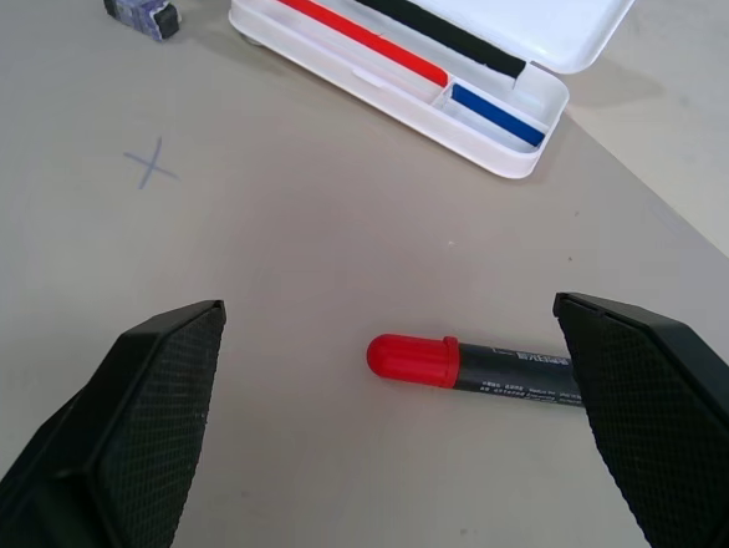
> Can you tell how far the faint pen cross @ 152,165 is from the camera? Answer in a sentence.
I'd say 211 mm.
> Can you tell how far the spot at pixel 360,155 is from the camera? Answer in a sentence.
I'd say 240 mm.
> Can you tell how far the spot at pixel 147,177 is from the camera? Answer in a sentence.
I'd say 206 mm.
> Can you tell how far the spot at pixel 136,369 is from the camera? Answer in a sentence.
I'd say 68 mm.
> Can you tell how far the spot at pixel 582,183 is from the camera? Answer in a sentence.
I'd say 263 mm.
